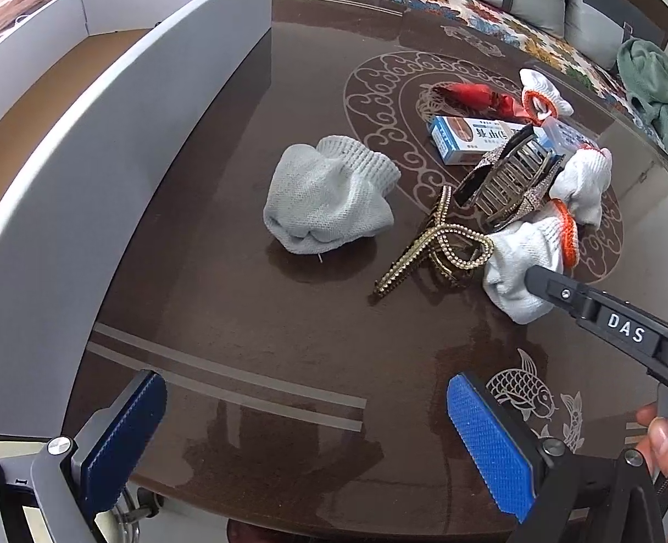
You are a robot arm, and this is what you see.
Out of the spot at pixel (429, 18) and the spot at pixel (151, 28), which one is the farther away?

spot at pixel (429, 18)

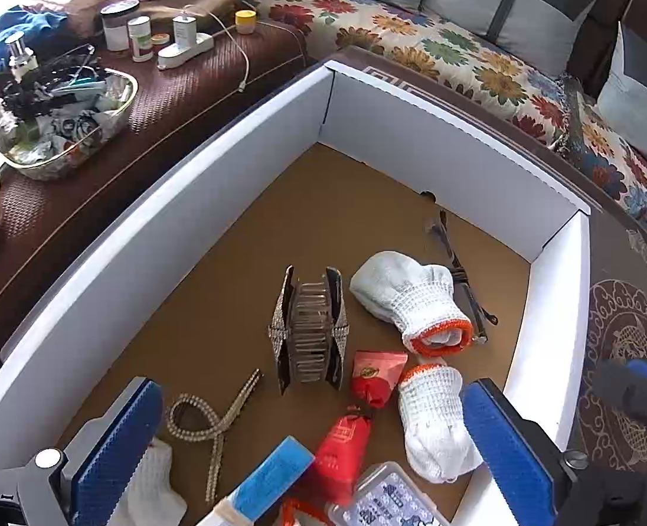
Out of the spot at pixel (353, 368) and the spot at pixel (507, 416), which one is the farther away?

spot at pixel (353, 368)

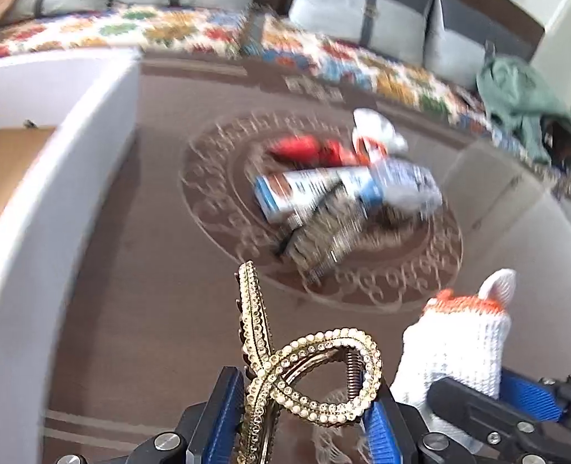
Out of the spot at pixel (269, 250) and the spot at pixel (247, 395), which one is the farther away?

spot at pixel (269, 250)

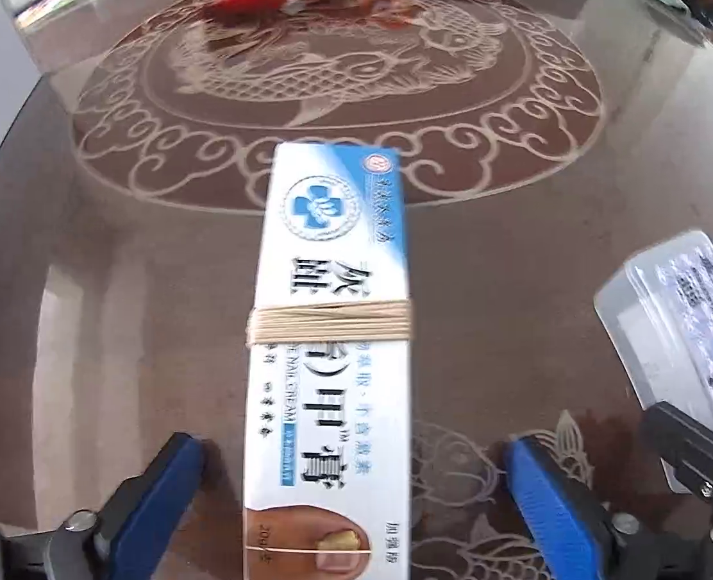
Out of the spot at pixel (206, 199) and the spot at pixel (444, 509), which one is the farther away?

spot at pixel (206, 199)

